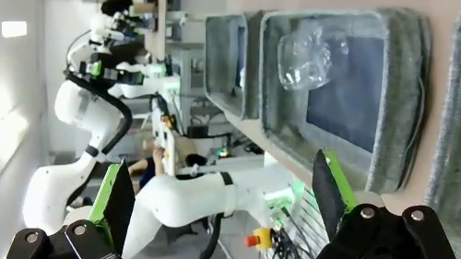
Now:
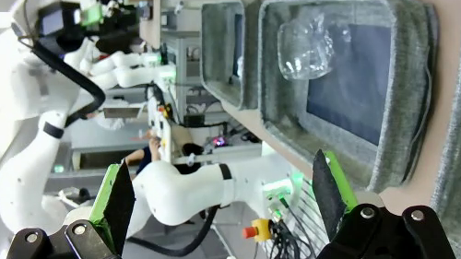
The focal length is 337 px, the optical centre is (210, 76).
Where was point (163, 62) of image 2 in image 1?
[168, 73]
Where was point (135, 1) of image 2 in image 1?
[140, 13]
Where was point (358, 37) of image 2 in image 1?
[355, 49]
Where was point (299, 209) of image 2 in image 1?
[300, 218]
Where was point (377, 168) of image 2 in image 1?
[372, 174]
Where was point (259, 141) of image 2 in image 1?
[262, 152]
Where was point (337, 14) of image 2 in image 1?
[335, 27]
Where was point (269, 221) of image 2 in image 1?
[271, 230]
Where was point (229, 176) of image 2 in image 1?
[230, 182]
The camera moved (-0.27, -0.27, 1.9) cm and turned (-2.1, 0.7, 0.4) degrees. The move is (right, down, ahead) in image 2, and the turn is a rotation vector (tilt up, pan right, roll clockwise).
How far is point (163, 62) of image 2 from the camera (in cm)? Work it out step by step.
In image 1: (168, 73)
Lens distortion: small
With the camera's turn undone = (168, 73) rotated by (2.1, -0.7, -0.4) degrees = (164, 61)
Shift in x = 164 - 163 = 1 px, too small to triangulate
Estimated depth: about 249.8 cm
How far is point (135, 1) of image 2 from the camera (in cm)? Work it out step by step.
In image 1: (140, 13)
Lens distortion: small
With the camera's turn undone = (140, 13) rotated by (2.1, -0.7, -0.4) degrees = (135, 0)
Shift in y = 0 - 1 = -1 px, too small to triangulate
Estimated depth: about 238.6 cm
